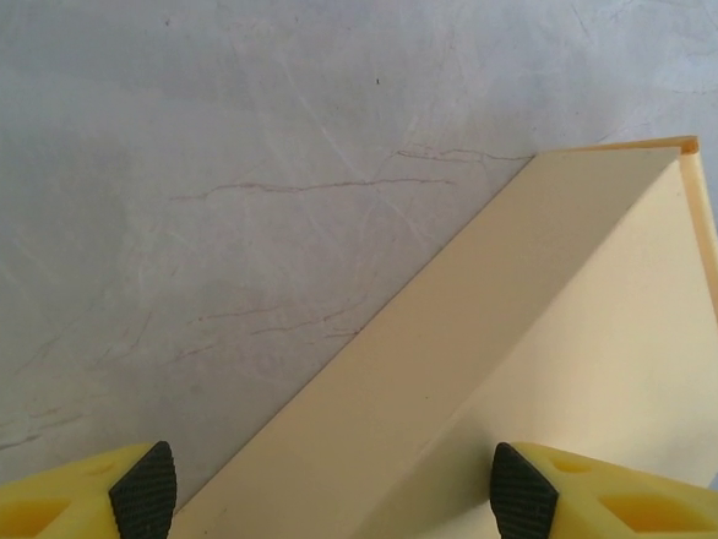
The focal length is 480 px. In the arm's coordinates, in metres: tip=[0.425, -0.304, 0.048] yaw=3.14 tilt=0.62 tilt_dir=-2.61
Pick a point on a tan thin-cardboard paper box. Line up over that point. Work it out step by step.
Tan thin-cardboard paper box: at (531, 358)
Spot straight below the gripper: (331, 467)
Error right in the picture ≈ 0.037 m
Error up in the picture ≈ 0.019 m
Picture right, in the arm's axes = (cos(yaw), sin(yaw)) = (cos(3.14), sin(3.14)) = (-1.000, 0.002)
Picture up, in the arm's axes = (-sin(yaw), cos(yaw)) = (-0.002, -1.000)
Move = error right * picture right + error up * picture up = 0.037 * (-1.000, 0.002) + 0.019 * (-0.002, -1.000) = (-0.037, -0.019) m
New position = tip + move = (0.425, -0.304) + (-0.037, -0.019) = (0.388, -0.323) m
Length of the move = sqrt((-0.037)^2 + (-0.019)^2) = 0.042 m
Lined up to begin with (within 0.02 m)? 0.042 >= 0.02, so no
